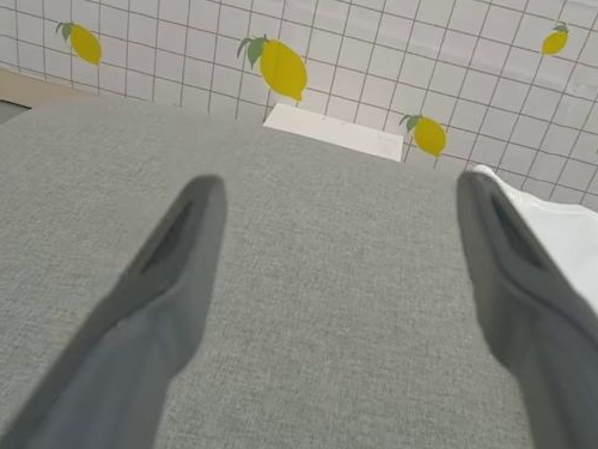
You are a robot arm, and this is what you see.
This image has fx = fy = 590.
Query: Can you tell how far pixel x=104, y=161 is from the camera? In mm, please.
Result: 391
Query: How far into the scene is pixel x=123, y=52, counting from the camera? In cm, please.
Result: 99
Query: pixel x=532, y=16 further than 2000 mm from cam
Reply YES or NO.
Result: NO
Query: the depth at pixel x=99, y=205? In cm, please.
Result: 35
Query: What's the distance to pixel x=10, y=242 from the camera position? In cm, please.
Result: 31
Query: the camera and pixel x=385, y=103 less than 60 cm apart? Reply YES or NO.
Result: NO
